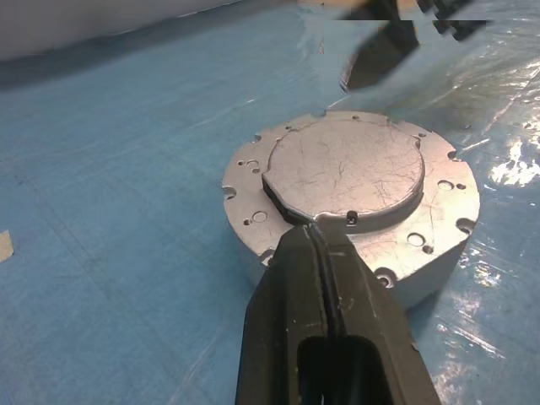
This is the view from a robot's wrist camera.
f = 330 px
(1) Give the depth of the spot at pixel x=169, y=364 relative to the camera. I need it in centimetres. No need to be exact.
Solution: 12 centimeters.
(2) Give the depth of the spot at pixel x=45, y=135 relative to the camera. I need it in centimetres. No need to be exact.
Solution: 28 centimeters.
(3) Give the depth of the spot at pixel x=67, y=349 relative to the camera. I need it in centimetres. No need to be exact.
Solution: 13 centimeters.
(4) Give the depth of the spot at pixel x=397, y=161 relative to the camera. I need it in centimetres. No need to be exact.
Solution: 13 centimeters.
